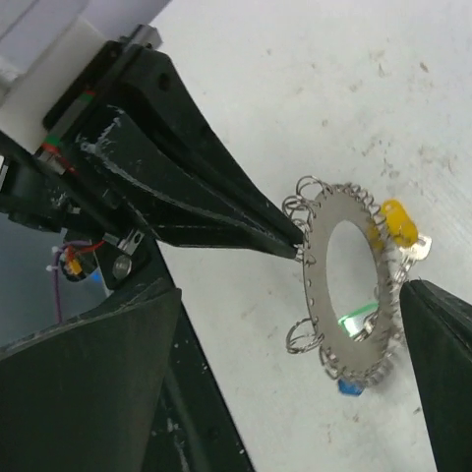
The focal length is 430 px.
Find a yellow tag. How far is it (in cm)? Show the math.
Position in the image: (401, 228)
Edge pixels: (384, 202), (412, 245)
Apparent size = √((412 - 384)² + (245 - 202)²) = 51 px
Real size ≈ 4.5 cm
Distance from the camera = focal length × real size / apparent size = 430 × 4.5 / 51 = 37.9 cm
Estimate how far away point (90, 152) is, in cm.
16.8
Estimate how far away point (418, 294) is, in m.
0.13
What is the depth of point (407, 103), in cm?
41.0
